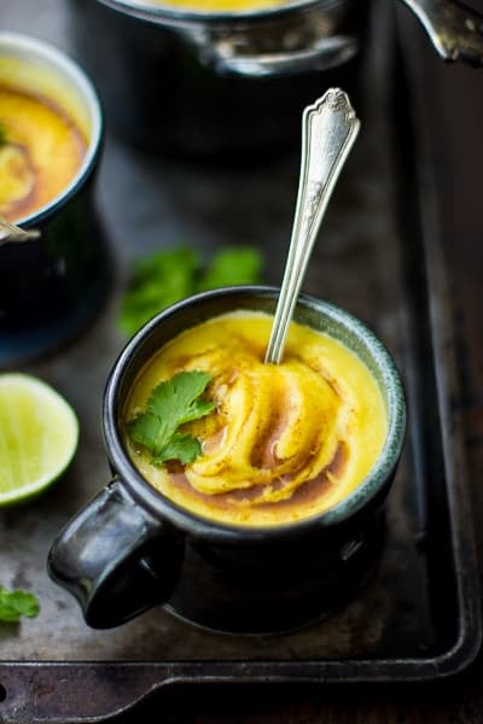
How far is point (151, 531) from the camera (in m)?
0.715
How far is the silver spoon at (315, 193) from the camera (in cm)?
73.5
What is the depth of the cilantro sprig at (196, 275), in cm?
84.5
